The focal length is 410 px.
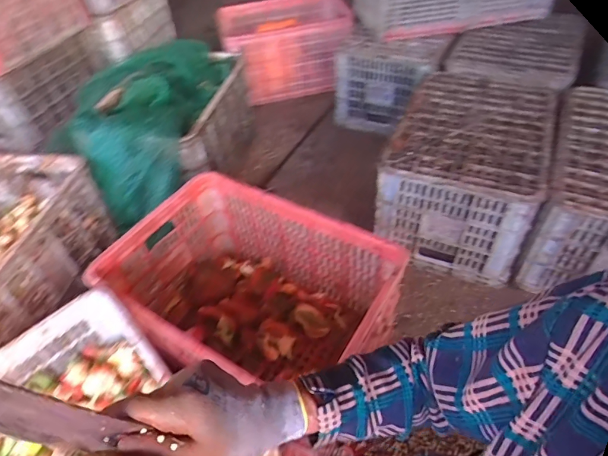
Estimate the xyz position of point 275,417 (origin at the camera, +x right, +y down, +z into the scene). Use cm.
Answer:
(-2.4, 16.4, 35.2)

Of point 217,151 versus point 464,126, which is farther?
point 217,151

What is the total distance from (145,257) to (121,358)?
0.241m

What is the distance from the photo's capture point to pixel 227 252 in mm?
1117

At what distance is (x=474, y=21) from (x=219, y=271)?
1.270 meters

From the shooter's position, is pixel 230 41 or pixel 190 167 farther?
pixel 230 41

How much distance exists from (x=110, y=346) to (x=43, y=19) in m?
1.355

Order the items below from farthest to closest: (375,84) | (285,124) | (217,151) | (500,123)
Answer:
1. (285,124)
2. (375,84)
3. (217,151)
4. (500,123)

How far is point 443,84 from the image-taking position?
1211 mm

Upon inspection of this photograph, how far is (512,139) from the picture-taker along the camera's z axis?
972 mm

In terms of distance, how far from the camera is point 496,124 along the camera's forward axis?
1.008 m

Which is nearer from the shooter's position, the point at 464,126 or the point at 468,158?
the point at 468,158

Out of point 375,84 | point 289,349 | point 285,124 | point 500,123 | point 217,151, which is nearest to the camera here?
point 289,349

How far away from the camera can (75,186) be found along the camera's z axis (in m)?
0.989

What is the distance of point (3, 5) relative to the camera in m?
1.338

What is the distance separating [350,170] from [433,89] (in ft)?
1.404

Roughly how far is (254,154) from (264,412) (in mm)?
1231

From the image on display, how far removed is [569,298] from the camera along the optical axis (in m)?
0.255

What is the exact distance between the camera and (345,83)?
151.5cm

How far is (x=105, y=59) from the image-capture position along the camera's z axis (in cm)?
192.6

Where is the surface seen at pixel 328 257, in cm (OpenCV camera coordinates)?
(5.6, 6.8, 91.9)

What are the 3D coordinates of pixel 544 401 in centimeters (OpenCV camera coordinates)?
(15.6, 11.2, 26.2)

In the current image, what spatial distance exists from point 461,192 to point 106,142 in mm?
881
